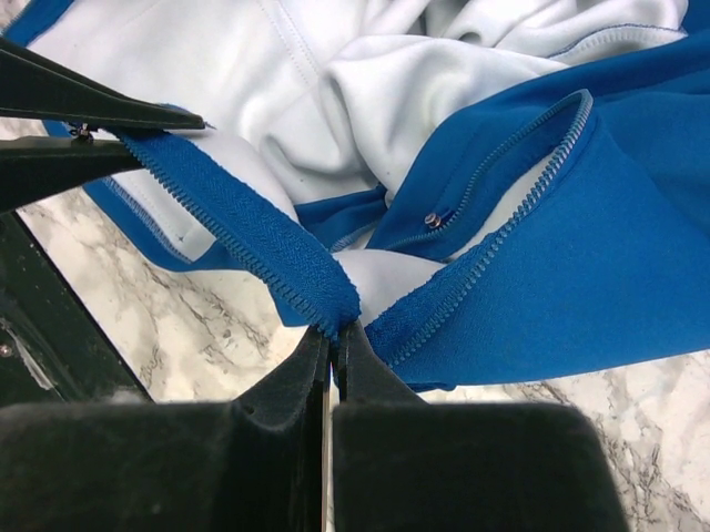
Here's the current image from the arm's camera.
Question: Tell me how far into the scene the spot at pixel <283, 274> sits, measured from the camera. Measure in mm.
Answer: It's about 129 millimetres away.

Question: The spot at pixel <590, 251> — depth? Measure in mm.
Answer: Somewhere near 221 millimetres.

Question: Does the spot at pixel <673, 327> appear closer to the camera than the spot at pixel <316, 259> in this picture?
Answer: No

